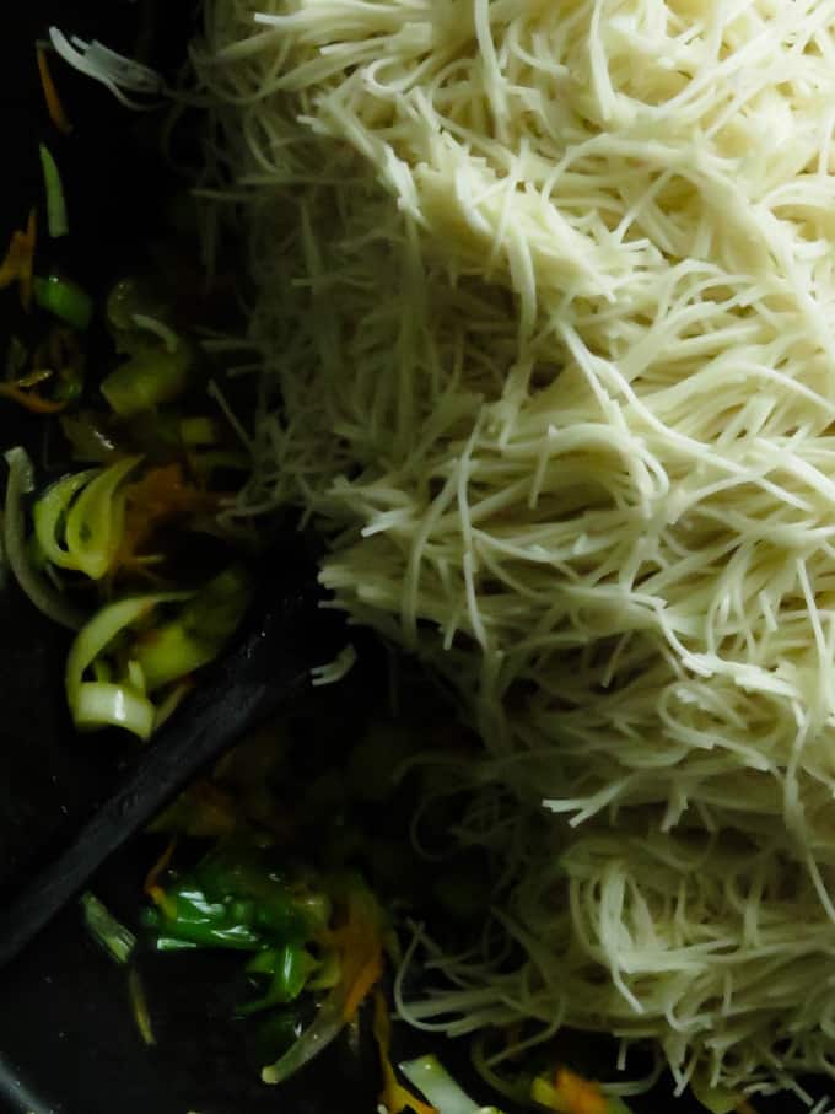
The sliced leek at (84, 518): how wide in meters? Tell me briefly. I'd say 0.018 metres.
I want to know how far the sliced leek at (84, 518) is from the camera. Use meters. Tell me briefly. About 0.367 metres from the camera.
Determine the length of the chopped scallion green at (54, 195). Use meters. Tell me briefly. 0.018 metres.
